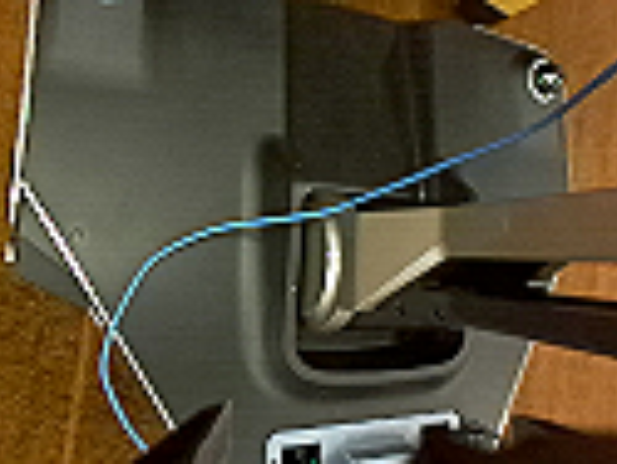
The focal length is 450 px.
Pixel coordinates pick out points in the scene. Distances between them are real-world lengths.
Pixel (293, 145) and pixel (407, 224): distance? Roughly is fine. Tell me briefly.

They're about 0.20 m apart.

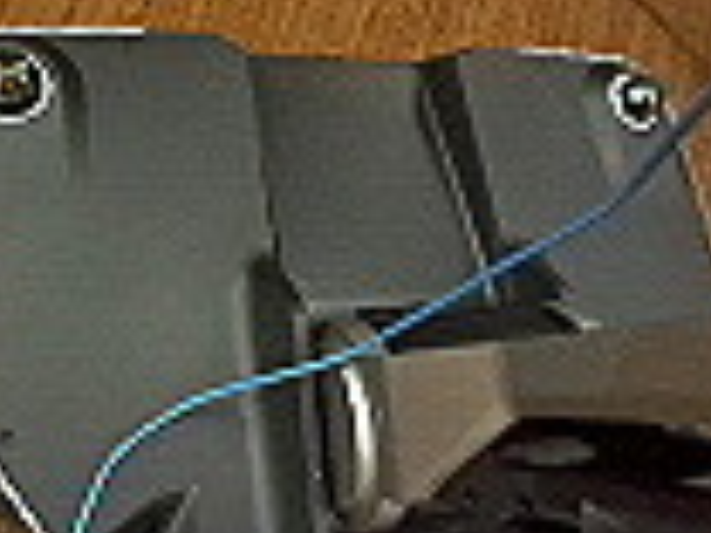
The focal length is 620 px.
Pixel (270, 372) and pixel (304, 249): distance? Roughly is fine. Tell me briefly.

They're about 0.11 m apart.

